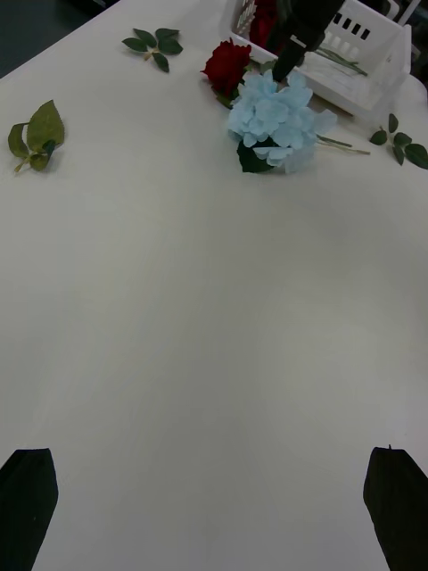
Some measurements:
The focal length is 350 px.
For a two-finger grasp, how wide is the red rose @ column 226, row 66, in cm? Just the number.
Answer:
6.2
